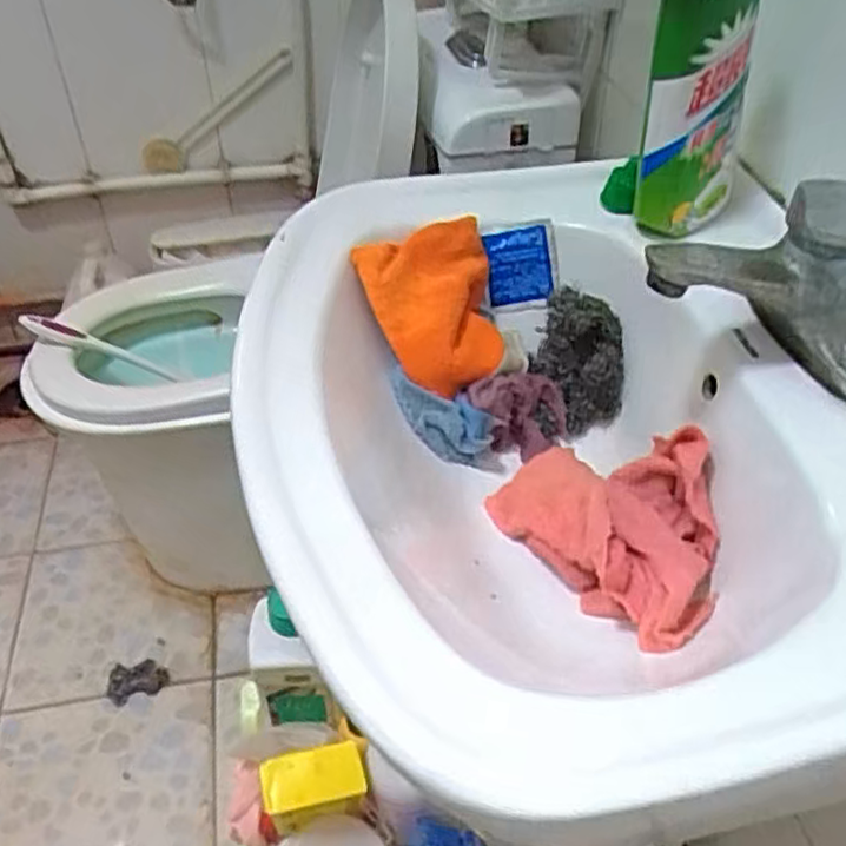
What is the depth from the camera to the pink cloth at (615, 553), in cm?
53.4
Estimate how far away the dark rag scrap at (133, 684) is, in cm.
123.5
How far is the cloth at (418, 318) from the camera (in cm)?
61.4
